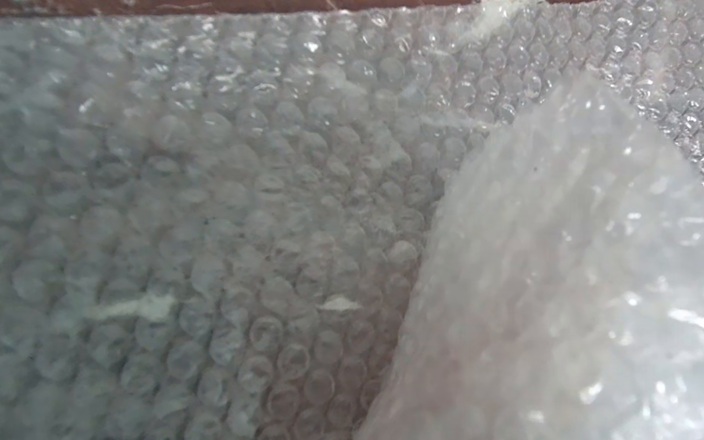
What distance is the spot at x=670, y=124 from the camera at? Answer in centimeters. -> Close to 18.0 cm.
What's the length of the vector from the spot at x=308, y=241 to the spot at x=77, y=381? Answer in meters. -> Just about 0.065 m.
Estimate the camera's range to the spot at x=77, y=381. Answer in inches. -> Approximately 5.0 in.
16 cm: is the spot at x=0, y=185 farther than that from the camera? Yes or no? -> no
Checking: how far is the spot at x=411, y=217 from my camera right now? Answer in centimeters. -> About 14.9 cm from the camera.
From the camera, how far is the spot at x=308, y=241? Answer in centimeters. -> About 14.1 cm.
